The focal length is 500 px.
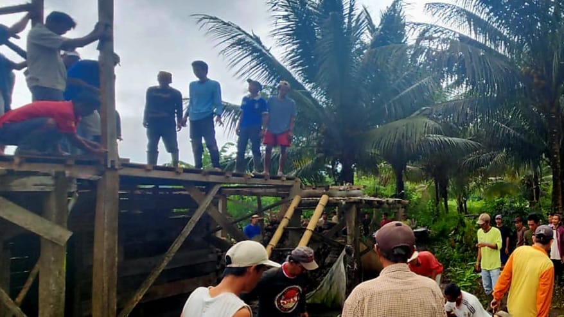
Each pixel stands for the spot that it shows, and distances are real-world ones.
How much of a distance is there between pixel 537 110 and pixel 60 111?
37.4 ft

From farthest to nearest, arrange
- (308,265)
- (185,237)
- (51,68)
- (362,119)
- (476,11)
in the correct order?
(362,119), (476,11), (185,237), (51,68), (308,265)

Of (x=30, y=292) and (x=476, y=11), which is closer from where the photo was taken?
(x=30, y=292)

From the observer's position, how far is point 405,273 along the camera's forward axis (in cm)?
226

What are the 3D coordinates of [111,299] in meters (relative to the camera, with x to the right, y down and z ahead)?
(-1.63, 1.35, 4.81)

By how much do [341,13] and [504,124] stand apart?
18.7ft

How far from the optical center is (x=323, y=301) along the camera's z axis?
748 centimetres

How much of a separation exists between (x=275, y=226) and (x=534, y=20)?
7.14 meters

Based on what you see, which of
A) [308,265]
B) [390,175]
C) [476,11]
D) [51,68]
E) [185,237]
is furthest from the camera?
[390,175]

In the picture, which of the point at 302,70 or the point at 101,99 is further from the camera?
the point at 302,70

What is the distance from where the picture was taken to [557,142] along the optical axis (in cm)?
1119

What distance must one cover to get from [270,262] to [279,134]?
5.26 meters

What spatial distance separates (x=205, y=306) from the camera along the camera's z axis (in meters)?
2.13

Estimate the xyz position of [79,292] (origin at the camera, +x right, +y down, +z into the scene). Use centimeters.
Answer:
(-251, 167, 627)

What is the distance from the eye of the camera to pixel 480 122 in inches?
499

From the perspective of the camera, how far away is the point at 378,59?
1175 centimetres

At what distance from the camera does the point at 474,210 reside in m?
21.4

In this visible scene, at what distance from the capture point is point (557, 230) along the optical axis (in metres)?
8.17

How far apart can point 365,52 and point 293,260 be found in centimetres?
1020

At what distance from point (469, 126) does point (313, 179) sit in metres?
4.80

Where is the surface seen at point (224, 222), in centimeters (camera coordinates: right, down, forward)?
(-78, 88, 687)

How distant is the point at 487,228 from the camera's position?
24.5ft

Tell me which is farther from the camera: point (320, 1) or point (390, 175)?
point (390, 175)
